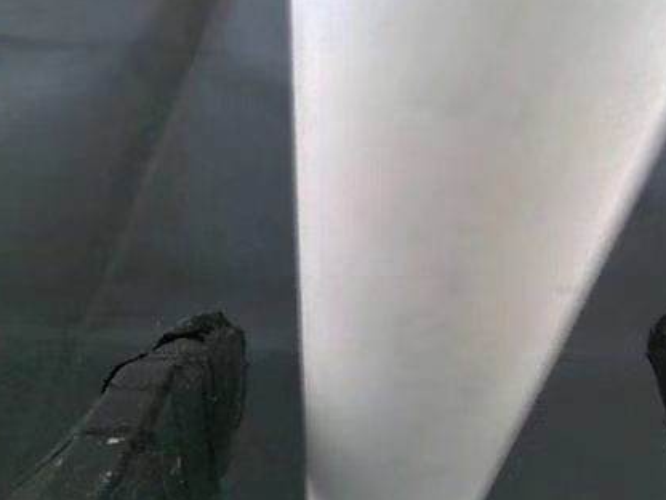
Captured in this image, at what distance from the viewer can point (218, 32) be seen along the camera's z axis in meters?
0.39

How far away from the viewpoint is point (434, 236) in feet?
0.20

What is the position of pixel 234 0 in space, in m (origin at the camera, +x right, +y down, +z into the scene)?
(-0.062, -0.160, 0.431)

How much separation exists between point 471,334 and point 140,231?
0.687 ft

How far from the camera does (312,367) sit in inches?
3.20

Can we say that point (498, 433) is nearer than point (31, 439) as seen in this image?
Yes

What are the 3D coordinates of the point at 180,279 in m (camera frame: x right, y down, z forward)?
(-0.054, 0.011, 0.240)

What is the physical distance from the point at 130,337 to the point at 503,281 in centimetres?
17.7

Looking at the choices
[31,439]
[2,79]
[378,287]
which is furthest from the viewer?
[2,79]

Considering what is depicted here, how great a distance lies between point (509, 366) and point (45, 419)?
16.4cm

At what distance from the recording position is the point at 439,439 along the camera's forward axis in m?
0.08

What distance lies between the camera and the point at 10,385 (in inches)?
8.09

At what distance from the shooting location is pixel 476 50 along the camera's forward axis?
0.162ft

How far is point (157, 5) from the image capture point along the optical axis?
42.0 cm

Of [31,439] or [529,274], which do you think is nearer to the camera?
[529,274]

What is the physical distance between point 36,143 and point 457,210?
284 millimetres

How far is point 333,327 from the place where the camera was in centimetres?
7.5

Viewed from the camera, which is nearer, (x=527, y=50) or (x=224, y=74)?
(x=527, y=50)

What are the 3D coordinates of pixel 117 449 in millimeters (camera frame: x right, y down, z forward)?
(-22, 20, 68)

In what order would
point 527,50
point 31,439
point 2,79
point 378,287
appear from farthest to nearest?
1. point 2,79
2. point 31,439
3. point 378,287
4. point 527,50

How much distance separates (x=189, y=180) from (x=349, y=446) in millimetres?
216

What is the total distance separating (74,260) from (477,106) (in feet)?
0.73

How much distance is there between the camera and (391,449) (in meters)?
0.08
